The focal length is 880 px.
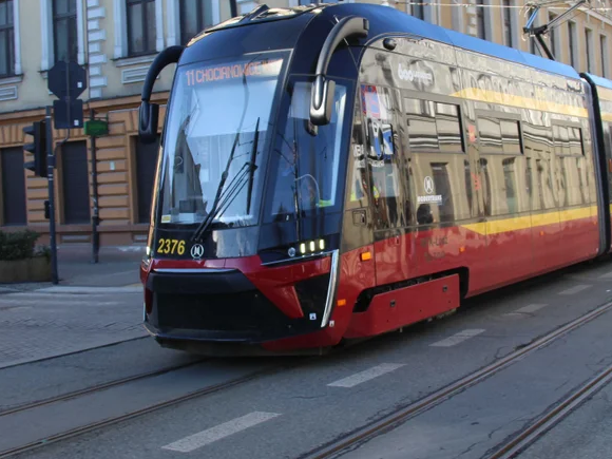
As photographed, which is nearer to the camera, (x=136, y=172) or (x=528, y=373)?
(x=528, y=373)

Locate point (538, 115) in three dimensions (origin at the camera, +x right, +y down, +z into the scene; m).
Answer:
(3.28, -1.60, 12.17)

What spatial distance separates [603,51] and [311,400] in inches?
1414

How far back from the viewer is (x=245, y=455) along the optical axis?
553 cm

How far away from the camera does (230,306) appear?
7.54 m

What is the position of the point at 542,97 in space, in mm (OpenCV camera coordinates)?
(3408, -1894, 12413)

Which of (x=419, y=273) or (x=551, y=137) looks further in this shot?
(x=551, y=137)

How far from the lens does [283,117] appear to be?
24.9ft

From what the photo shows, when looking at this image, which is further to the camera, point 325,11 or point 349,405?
point 325,11

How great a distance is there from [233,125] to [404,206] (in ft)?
6.19

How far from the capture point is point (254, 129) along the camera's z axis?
7.66 meters

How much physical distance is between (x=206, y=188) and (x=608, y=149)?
9.29 meters

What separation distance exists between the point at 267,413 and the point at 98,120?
1538cm

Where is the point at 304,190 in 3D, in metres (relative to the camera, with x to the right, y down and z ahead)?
(-0.01, -0.34, 7.55)

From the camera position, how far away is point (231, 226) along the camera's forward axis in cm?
754

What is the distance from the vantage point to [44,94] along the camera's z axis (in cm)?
2439

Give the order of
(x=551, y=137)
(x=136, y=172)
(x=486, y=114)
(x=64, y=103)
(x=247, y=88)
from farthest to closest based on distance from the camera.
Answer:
(x=136, y=172) → (x=64, y=103) → (x=551, y=137) → (x=486, y=114) → (x=247, y=88)

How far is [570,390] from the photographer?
6.64 m

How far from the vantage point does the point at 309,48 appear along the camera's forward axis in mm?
7790

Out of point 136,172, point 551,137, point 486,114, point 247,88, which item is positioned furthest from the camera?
point 136,172

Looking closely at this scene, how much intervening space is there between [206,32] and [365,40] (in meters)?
1.62

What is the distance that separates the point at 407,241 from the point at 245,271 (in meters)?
1.88

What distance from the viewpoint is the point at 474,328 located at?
9622mm
